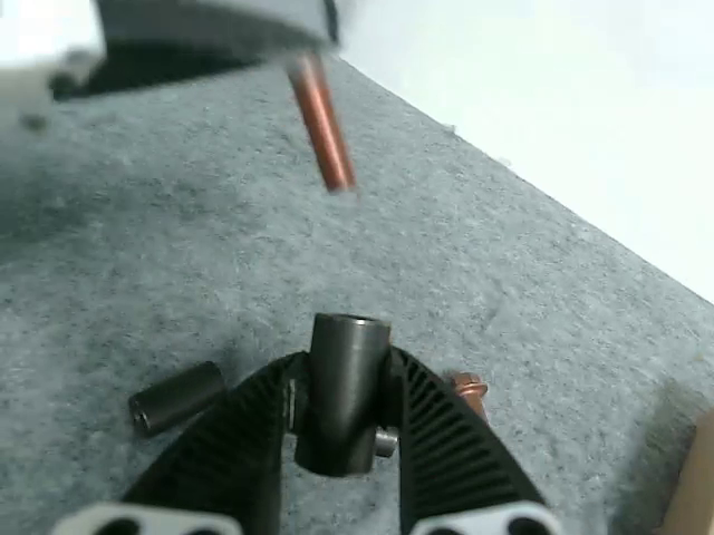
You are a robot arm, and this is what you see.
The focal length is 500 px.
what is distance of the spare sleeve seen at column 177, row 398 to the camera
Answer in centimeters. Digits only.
19.6
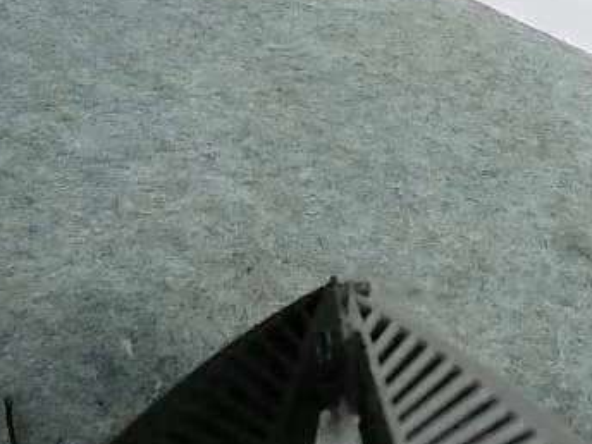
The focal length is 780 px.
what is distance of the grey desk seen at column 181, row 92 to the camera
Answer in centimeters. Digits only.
34.1
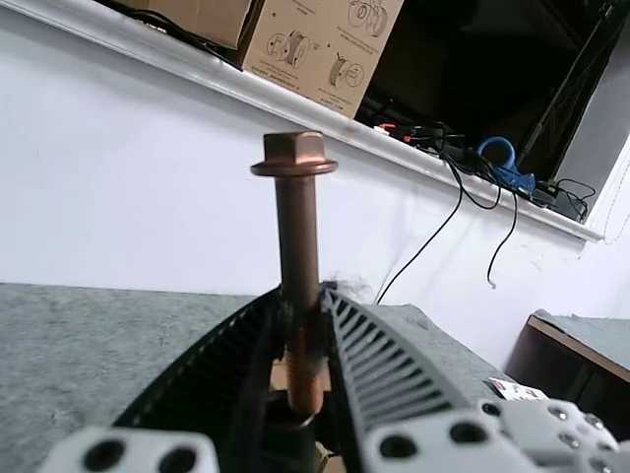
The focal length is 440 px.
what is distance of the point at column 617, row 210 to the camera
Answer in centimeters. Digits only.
117.4
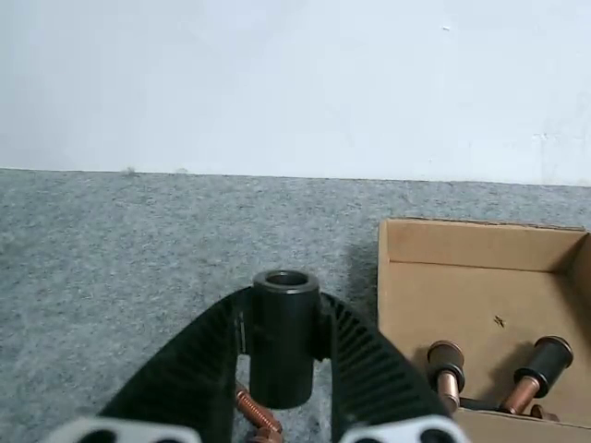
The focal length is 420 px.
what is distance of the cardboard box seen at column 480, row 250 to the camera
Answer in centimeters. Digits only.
31.8
